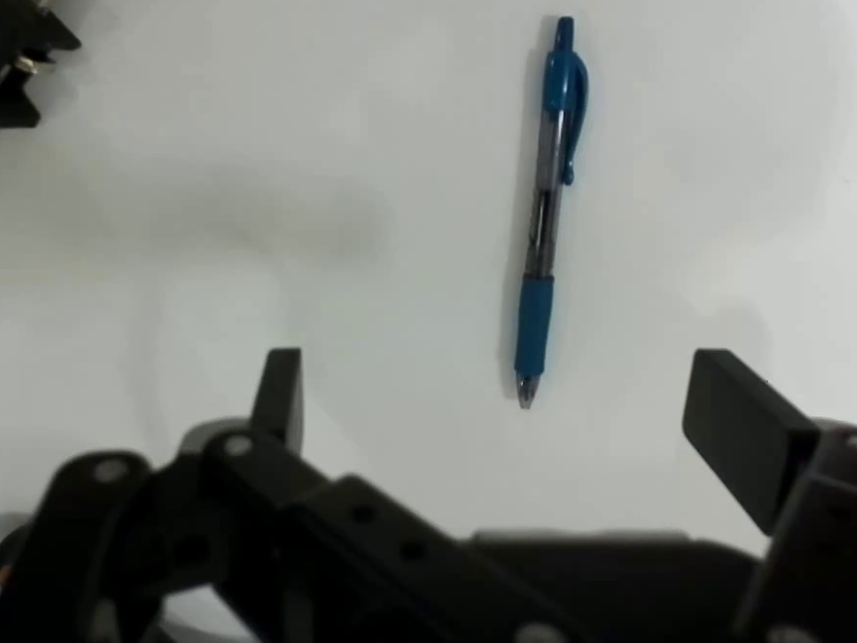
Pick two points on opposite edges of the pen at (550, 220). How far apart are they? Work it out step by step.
Real span ≈ 13.9 cm
Opposite edges: (531, 403), (572, 20)
Span in pixels = √((572 − 531)² + (403 − 20)²) = 385 px
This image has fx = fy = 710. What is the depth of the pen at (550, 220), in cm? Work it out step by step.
Distance = focal length × real span / span in pixels = 710 × 13.9 / 385 = 25.6 cm
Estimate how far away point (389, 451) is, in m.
0.300
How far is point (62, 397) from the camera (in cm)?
31.9
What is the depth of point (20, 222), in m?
0.293
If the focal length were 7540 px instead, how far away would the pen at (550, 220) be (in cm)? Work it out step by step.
Distance = focal length × real span / span in pixels = 7540 × 13.9 / 385 = 272.2 cm
